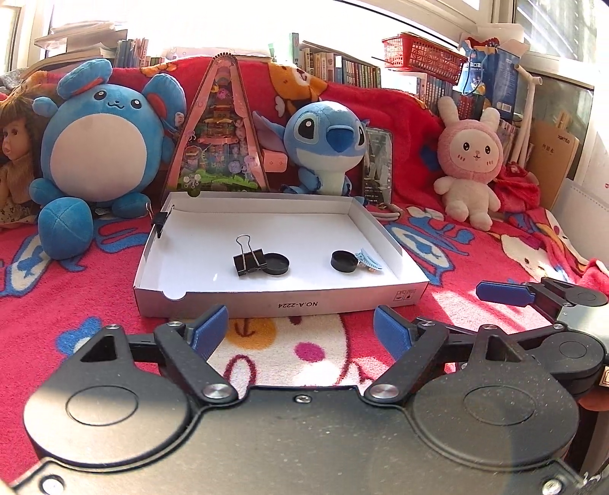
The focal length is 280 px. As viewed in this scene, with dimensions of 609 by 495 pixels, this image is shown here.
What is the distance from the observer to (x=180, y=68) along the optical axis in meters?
0.403

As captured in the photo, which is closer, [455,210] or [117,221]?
[117,221]

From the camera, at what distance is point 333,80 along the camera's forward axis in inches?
21.90

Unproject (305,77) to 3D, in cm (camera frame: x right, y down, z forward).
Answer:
(0.6, -31.6, 49.1)

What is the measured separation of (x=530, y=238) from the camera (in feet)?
1.707

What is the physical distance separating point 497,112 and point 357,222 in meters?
0.520

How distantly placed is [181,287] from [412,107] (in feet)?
1.866

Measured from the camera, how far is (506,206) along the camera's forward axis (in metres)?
0.594

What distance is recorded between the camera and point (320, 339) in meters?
0.249

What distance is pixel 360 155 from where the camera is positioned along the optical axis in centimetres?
47.3

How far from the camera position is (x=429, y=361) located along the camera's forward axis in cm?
7.1

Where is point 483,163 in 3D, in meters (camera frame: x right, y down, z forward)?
(0.407, -0.173, 0.531)

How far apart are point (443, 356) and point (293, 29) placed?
0.776 m

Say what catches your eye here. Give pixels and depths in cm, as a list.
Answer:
- flat black round lid (276, 264): 32.4 cm
- round blue plush (99, 141): 28.9 cm
- light blue hair clip (367, 260): 35.4 cm
- pink bunny plush (470, 164): 54.2 cm
- red patterned blanket (476, 267): 41.1 cm
- shallow white box (282, 301): 25.0 cm

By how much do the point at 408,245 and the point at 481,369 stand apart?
39.4 centimetres

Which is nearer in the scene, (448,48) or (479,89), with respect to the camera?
(448,48)

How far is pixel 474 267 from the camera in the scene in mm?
410

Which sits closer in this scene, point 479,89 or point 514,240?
point 514,240
